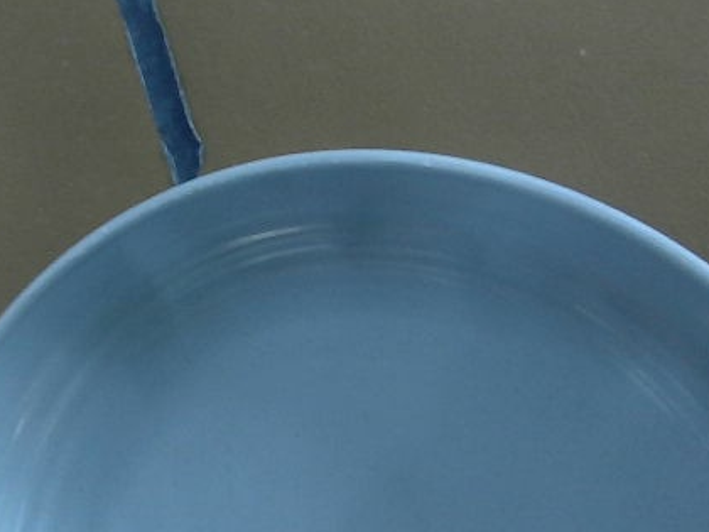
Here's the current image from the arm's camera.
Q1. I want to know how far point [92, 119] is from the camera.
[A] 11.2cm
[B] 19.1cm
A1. [B] 19.1cm

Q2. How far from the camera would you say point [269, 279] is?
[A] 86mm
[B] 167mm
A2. [B] 167mm

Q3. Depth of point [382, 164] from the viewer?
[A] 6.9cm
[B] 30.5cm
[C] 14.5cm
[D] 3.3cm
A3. [C] 14.5cm

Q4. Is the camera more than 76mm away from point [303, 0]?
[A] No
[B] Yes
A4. [B] Yes

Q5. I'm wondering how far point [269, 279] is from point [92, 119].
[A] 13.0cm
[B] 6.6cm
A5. [B] 6.6cm

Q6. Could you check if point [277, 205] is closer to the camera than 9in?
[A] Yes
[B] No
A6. [A] Yes

